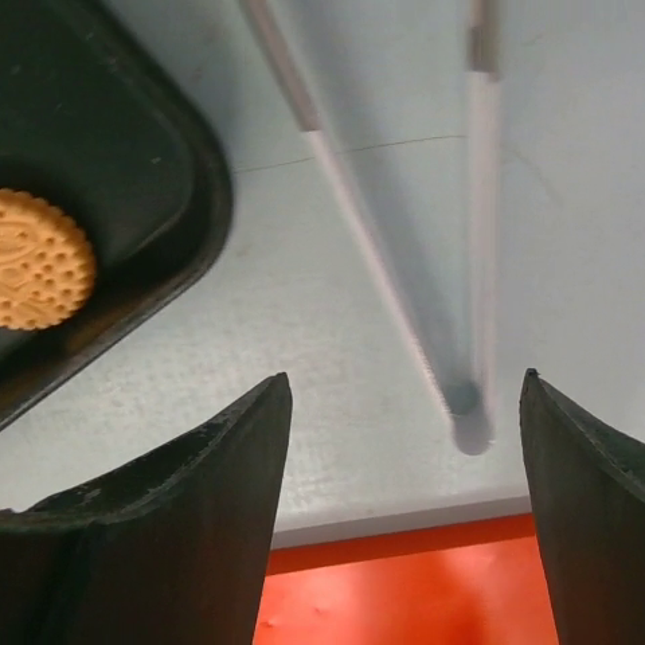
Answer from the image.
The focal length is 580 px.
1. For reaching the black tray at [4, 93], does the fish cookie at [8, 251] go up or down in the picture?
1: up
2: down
1: up
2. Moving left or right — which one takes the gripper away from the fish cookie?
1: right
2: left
1: right
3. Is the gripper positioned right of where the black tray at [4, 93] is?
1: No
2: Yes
2: Yes
